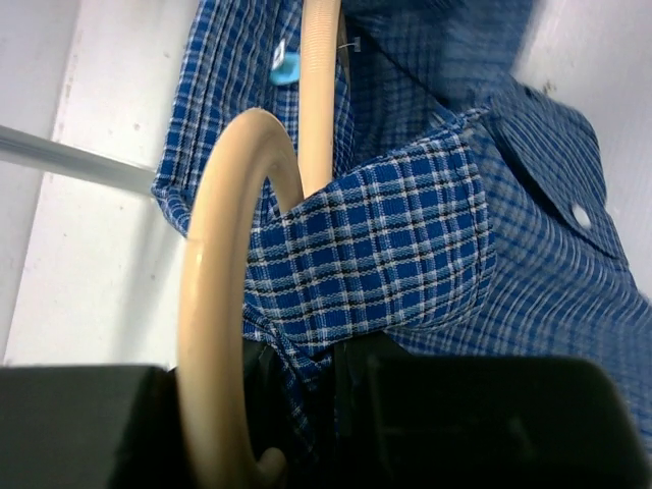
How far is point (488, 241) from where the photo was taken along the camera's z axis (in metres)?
0.10

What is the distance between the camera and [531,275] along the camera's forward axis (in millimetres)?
215

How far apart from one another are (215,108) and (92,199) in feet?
1.46

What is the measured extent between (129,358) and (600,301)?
46.5 centimetres

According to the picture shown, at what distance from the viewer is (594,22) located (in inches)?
11.19

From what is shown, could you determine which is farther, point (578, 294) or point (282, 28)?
point (578, 294)

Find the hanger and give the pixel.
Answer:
(209, 306)

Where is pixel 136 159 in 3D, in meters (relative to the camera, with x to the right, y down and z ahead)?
(-0.223, -0.101, 0.471)

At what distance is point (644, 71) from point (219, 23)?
295mm

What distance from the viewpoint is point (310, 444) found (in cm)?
9.1

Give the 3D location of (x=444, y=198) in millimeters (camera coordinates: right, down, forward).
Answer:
(31, -12, 101)

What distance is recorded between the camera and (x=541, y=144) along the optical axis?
9.68 inches

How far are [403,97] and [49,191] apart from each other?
516 millimetres

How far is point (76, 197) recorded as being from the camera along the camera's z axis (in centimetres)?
51.4

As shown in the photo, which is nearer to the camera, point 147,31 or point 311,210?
point 311,210

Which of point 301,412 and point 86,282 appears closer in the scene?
point 301,412

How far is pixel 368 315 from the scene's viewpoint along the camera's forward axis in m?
0.10

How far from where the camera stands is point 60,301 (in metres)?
0.52
